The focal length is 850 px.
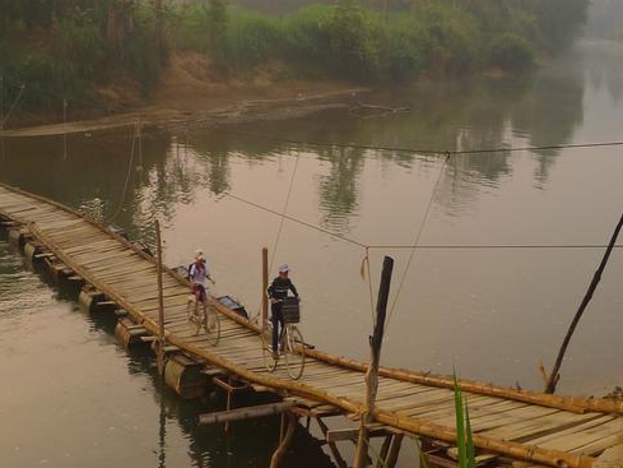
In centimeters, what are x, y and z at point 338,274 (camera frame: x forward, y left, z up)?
(2778, -87, -131)

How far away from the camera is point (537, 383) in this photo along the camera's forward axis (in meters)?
19.9

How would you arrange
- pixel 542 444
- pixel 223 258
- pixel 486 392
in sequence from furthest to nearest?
pixel 223 258, pixel 486 392, pixel 542 444

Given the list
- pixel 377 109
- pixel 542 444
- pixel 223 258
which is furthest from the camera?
pixel 377 109

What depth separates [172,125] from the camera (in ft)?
197

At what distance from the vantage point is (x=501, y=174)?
4449 cm

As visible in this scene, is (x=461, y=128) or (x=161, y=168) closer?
(x=161, y=168)

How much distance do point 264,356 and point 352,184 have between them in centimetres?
2536

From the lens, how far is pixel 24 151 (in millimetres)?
49178

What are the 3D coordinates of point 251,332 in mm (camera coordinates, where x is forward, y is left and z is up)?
(19786, 1380, -2253)

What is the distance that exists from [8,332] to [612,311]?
55.2ft

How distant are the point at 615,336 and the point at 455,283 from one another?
220 inches

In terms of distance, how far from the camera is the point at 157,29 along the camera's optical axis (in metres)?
66.5

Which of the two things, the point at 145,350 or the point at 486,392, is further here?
the point at 145,350

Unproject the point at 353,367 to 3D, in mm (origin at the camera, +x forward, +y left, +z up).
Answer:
(16559, -814, -2573)

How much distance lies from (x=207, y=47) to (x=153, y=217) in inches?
1698

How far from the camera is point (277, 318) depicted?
16974 millimetres

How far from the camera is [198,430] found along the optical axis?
58.6 feet

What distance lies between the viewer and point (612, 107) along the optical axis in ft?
245

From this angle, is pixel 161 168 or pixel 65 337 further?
pixel 161 168

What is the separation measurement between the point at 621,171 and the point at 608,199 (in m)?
7.60

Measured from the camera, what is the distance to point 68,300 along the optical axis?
25.2 m

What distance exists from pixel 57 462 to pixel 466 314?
12.4 meters
